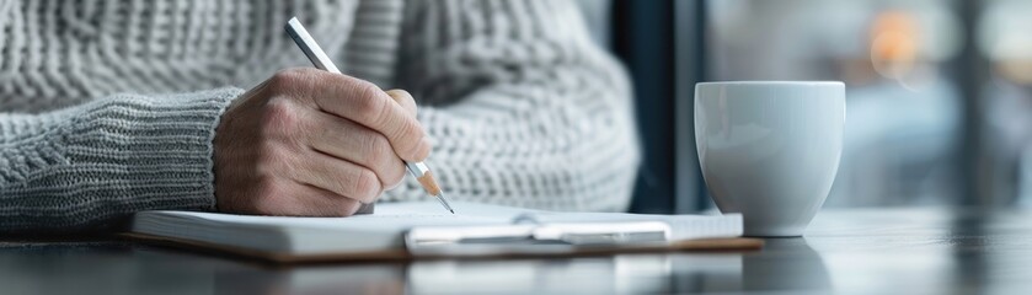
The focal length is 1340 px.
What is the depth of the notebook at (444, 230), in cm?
63.4
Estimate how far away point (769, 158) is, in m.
0.775
